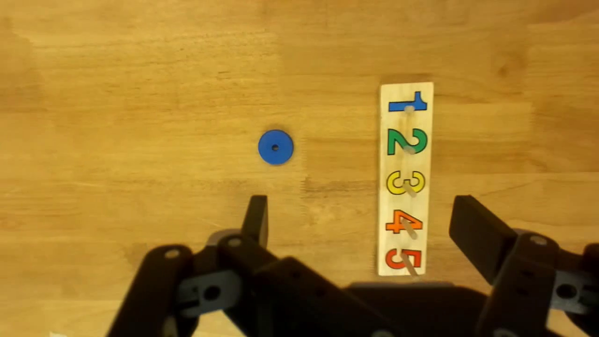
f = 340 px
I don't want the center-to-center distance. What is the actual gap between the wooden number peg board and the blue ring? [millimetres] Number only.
94

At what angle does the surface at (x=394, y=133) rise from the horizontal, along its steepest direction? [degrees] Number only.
4

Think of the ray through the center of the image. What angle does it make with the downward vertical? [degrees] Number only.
12

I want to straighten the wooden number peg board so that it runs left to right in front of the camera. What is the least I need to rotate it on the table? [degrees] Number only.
88

